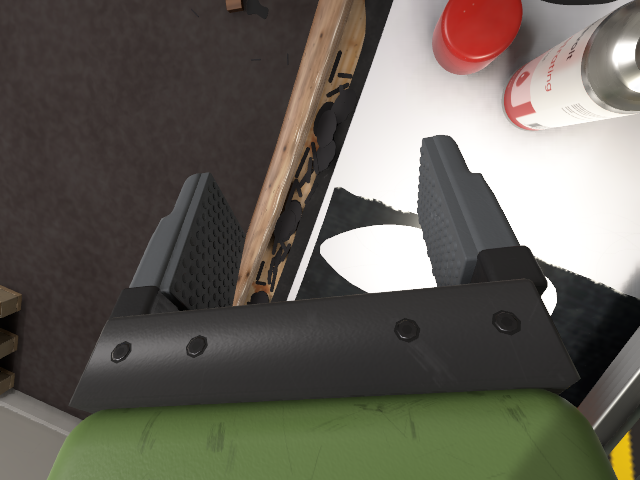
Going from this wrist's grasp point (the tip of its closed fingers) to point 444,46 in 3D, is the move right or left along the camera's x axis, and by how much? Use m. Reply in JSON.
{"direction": "right", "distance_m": 0.109}

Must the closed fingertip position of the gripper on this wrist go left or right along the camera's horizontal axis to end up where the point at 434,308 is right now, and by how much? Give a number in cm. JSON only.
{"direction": "right", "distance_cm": 2.2}

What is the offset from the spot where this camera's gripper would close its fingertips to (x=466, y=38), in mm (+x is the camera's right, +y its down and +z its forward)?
(124, -152, 143)

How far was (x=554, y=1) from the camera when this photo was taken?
0.292 metres

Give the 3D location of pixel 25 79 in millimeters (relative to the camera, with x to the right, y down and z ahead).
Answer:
(-1290, -703, 1411)

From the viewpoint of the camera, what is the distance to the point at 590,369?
1.210 ft

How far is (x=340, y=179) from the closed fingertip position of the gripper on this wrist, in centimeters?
23.9

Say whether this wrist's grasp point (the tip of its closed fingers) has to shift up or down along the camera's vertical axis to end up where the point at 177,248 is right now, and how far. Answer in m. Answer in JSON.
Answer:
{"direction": "down", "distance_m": 0.021}

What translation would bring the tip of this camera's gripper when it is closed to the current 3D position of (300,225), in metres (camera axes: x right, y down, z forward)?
(-0.025, 0.000, 0.280)

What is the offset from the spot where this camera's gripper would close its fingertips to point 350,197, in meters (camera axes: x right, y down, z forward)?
(0.034, -0.029, 0.234)

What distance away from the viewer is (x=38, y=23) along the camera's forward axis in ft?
4.398

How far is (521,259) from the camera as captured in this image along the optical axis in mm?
72

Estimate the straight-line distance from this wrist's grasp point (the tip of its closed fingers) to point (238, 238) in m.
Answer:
0.041

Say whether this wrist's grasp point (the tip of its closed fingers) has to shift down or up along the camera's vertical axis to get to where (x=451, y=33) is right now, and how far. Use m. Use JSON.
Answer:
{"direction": "up", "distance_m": 0.157}

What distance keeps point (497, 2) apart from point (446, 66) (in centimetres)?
5.9

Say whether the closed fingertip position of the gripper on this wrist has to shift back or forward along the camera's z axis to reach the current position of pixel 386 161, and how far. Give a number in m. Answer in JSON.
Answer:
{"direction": "forward", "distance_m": 0.220}

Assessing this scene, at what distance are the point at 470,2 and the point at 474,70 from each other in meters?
0.057

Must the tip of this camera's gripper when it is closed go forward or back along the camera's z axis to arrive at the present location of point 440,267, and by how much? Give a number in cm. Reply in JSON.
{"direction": "back", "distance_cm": 2.6}

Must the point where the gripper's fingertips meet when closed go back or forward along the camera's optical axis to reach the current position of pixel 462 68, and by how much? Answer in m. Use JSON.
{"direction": "forward", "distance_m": 0.169}

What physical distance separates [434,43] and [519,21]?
0.070m
